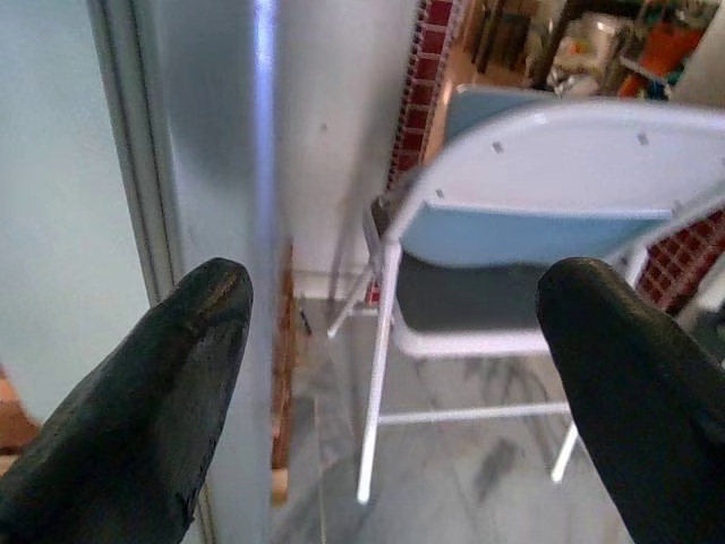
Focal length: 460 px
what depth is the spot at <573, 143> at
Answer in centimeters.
45.2 centimeters, roughly.
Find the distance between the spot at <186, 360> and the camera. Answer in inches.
Close to 2.6 inches.
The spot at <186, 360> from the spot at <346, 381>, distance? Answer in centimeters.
Estimated: 100.3 centimeters.
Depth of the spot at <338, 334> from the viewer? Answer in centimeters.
Its depth is about 115.0 centimeters.
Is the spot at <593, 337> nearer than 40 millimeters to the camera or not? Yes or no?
No.
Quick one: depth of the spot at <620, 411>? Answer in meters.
Around 0.074 meters.
